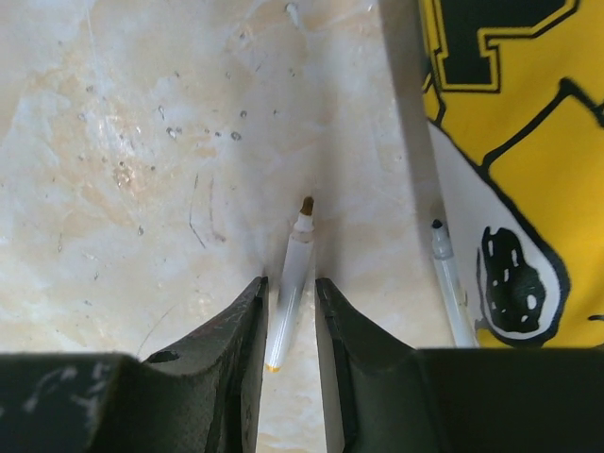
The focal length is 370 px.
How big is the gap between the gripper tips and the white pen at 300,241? 2.0cm
